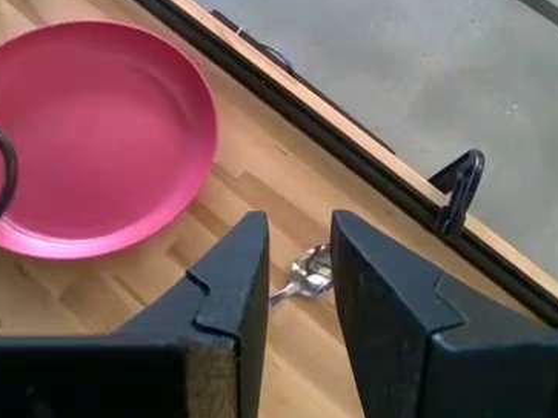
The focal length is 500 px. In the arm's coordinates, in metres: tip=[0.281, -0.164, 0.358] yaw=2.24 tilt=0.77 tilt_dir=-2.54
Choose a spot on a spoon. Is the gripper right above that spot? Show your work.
Spoon: pixel (311, 275)
Going straight down, the gripper lands at: (243, 329)
Offset right in the picture ≈ 0.061 m
Offset up in the picture ≈ 0.047 m
Picture right, in the arm's axes = (cos(yaw), sin(yaw)) = (cos(2.24), sin(2.24)) = (-0.620, 0.784)
Picture up, in the arm's axes = (-sin(yaw), cos(yaw)) = (-0.784, -0.620)
Move = offset right × picture right + offset up × picture up = 0.061 × (-0.620, 0.784) + 0.047 × (-0.784, -0.620) = (-0.075, 0.019) m
Target = tip + move = (0.281, -0.164) + (-0.075, 0.019) = (0.206, -0.145) m
Distance to move = √((-0.075)² + 0.019²) = 0.077 m
Lined up (within 0.02 m)? 0.077 ≥ 0.02, so no
